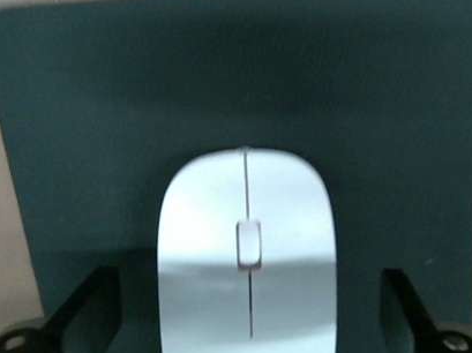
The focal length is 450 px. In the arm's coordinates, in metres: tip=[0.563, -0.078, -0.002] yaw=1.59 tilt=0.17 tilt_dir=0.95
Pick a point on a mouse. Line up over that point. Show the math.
Mouse: pixel (247, 235)
Spot straight below the gripper: (250, 294)
Gap right in the picture ≈ -0.001 m
Gap up in the picture ≈ 0.029 m
Picture right, in the arm's axes = (cos(yaw), sin(yaw)) = (cos(1.59), sin(1.59)) = (-0.019, 1.000)
Picture up, in the arm's axes = (-sin(yaw), cos(yaw)) = (-1.000, -0.019)
Move = gap right * picture right + gap up * picture up = -0.001 * (-0.019, 1.000) + 0.029 * (-1.000, -0.019) = (-0.029, -0.002) m
New position = tip + move = (0.563, -0.078) + (-0.029, -0.002) = (0.534, -0.080) m
Distance to move = sqrt((-0.029)^2 + (-0.002)^2) = 0.029 m
Lined up already (within 0.02 m)? 0.029 >= 0.02, so no
